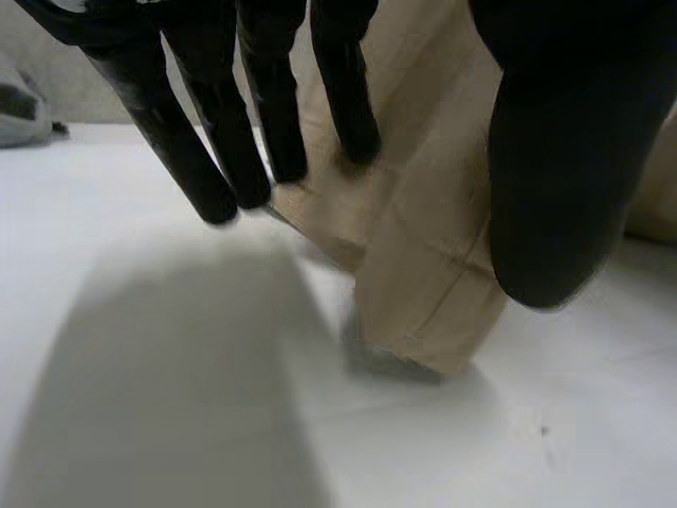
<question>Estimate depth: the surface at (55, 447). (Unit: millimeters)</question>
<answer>around 100 mm</answer>
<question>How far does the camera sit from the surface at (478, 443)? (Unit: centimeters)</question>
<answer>around 11.2 cm</answer>
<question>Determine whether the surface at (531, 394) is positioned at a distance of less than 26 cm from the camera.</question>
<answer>yes</answer>
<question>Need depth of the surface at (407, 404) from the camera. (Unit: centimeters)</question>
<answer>around 12.3 cm</answer>
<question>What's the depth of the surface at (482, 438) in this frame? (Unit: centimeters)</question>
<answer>around 11.4 cm</answer>
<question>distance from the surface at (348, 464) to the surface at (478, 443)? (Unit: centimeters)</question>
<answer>around 3.7 cm</answer>
